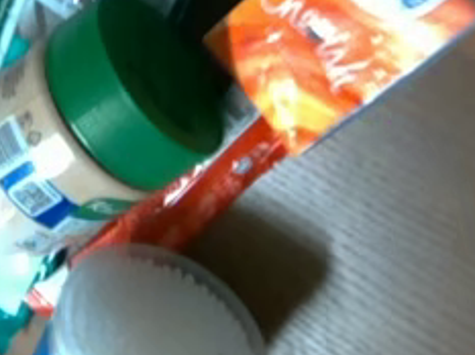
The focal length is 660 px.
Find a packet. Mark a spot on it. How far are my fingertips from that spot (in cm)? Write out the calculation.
Where the fingertips would meet: pixel (188, 340), depth ≈ 9.5 cm
Packet: pixel (365, 7), depth ≈ 19.6 cm
Ahead = object depth - fingertip depth = 19.6 - 9.5 = 10.1 cm
Right of the fingertips ≈ 5.2 cm
Down from the fingertips ≈ -6.2 cm
Straight-line distance = √(ahead² + right² + down²) = √(10.1² + 5.2² + (-6.2)²) = 12.9 cm
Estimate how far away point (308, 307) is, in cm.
25.5
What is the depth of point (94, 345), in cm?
22.4
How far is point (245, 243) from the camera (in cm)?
26.2
